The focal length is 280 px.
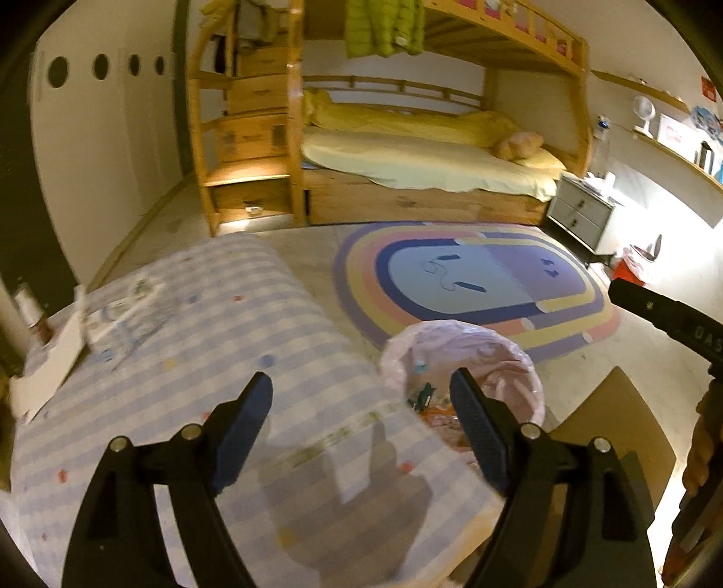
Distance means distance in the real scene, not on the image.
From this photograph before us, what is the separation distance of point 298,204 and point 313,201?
7.2 centimetres

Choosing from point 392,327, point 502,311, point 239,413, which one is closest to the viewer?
point 239,413

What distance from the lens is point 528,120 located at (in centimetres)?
168.6

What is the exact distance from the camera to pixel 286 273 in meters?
0.354

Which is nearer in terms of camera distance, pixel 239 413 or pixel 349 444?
pixel 239 413

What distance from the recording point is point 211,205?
45.71 inches

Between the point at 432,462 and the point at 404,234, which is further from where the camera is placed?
the point at 404,234

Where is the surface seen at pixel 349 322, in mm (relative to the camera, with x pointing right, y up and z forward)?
(-35, -51, 851)

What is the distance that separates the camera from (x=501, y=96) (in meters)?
1.897

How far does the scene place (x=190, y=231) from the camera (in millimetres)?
1280

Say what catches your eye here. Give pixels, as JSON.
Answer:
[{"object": "bottle", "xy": [30, 312]}]

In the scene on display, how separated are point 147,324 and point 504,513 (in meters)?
0.317

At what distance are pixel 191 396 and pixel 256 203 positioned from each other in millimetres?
1318

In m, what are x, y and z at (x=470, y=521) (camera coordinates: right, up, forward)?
(0.075, -0.147, 0.137)

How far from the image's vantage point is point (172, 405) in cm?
18.4

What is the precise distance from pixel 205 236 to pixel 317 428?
1.370 metres

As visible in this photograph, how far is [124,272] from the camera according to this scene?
39.55 inches

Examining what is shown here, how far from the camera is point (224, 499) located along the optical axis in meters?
0.138
